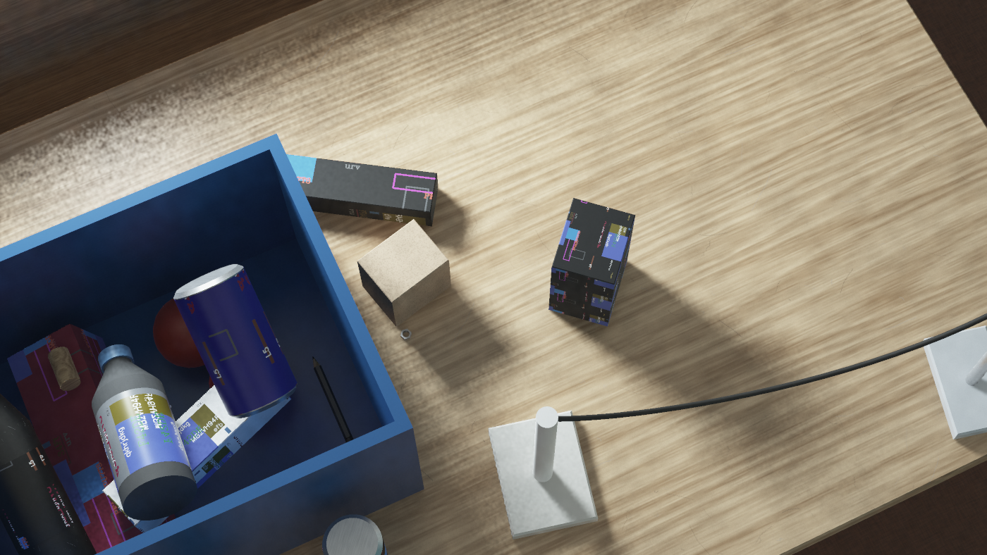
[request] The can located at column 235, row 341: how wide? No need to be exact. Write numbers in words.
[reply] six centimetres
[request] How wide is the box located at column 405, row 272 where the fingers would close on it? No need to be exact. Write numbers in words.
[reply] eight centimetres
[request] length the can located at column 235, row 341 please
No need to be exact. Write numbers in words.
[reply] thirteen centimetres
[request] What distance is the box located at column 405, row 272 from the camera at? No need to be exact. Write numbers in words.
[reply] one hundred seventy-one centimetres
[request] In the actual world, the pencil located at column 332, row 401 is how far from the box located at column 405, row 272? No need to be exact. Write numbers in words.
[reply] fifteen centimetres
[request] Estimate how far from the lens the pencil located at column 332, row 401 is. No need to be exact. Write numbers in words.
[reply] one hundred seventy-three centimetres
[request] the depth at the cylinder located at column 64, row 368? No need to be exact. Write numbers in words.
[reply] one hundred sixty-four centimetres
